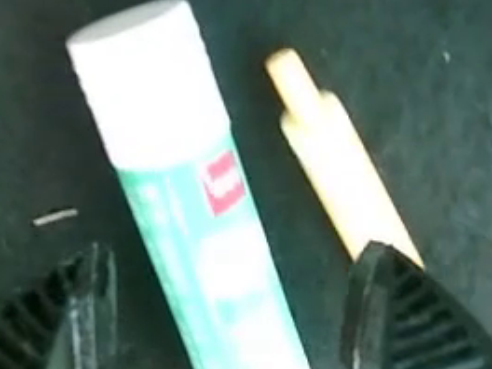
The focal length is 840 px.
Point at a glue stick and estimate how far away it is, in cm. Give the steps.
Pixel: (140, 62)
Edges: (150, 256), (257, 216)
Size in the image = √((257 - 150)² + (256 - 216)²) = 114 px
Physical size ≈ 1.9 cm
Distance from the camera = focal length · physical size / size in the image = 840 · 1.9 / 114 = 14.0 cm
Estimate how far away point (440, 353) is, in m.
0.103
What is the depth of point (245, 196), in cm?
14.4
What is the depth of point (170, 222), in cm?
14.0
